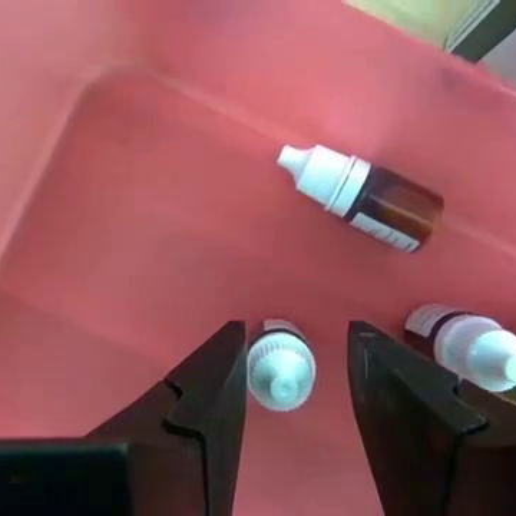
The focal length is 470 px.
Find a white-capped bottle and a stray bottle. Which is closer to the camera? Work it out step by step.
White-capped bottle: pixel (467, 343), depth ≈ 11.1 cm
Stray bottle: pixel (381, 202), depth ≈ 13.2 cm
Comparison: 11.1 < 13.2
Closer to the camera: white-capped bottle
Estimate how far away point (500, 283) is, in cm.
14.9
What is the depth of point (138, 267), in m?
0.147
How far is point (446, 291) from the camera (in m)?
0.149
